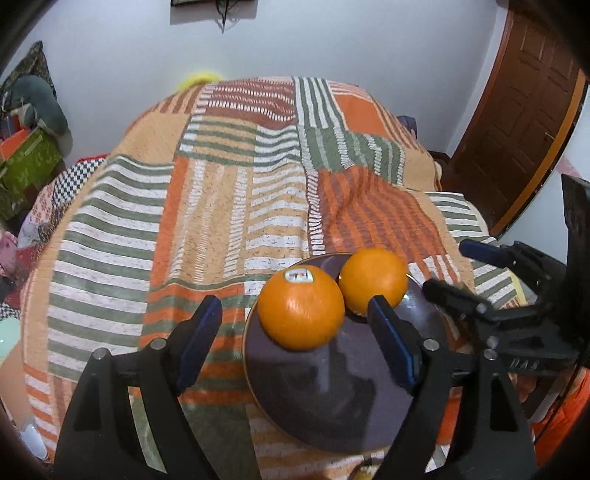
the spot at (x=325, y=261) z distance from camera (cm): 22.1
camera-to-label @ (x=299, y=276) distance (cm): 16.2
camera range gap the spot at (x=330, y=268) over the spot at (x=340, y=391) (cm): 6.4
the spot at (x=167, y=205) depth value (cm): 24.8
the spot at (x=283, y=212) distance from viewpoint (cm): 24.9
